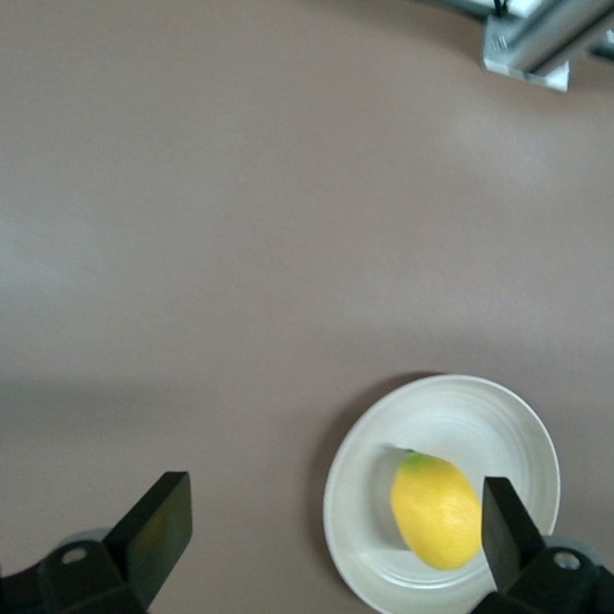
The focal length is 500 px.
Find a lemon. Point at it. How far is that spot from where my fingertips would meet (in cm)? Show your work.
Where the fingertips would meet: at (337, 500), depth: about 16.4 cm
Lemon: at (435, 512), depth: about 34.1 cm
Forward = object depth - fingertip depth = 34.1 - 16.4 = 17.7 cm
Right of the fingertips: about 5.7 cm
Down from the fingertips: about 7.6 cm
Straight-line distance = sqrt(forward^2 + right^2 + down^2) = sqrt(17.7^2 + 5.7^2 + 7.6^2) = 20.1 cm
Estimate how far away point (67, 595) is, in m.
0.09
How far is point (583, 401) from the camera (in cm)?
44.2
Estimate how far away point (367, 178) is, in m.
0.39
